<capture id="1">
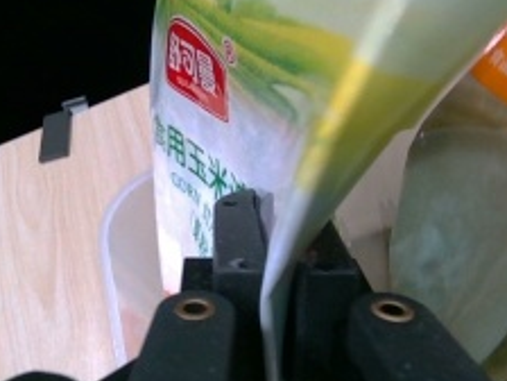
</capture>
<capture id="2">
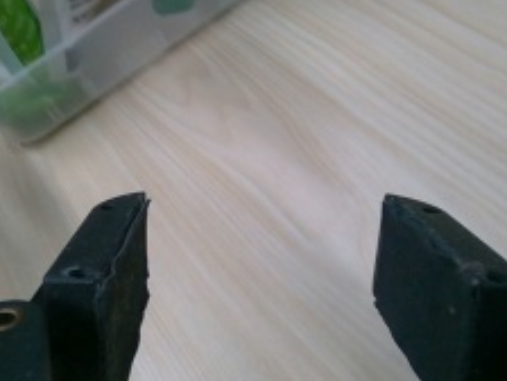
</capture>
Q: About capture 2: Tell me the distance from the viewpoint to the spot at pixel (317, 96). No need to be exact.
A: approximately 26 cm
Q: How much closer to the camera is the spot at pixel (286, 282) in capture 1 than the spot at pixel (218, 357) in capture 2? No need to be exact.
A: 11 cm
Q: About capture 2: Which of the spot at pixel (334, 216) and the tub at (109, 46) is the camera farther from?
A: the tub at (109, 46)
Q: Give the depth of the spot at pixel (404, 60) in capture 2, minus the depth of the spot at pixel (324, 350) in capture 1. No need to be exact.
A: 18 cm
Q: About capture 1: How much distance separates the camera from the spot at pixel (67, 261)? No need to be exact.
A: approximately 28 cm
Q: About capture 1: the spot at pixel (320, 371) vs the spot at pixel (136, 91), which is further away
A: the spot at pixel (136, 91)
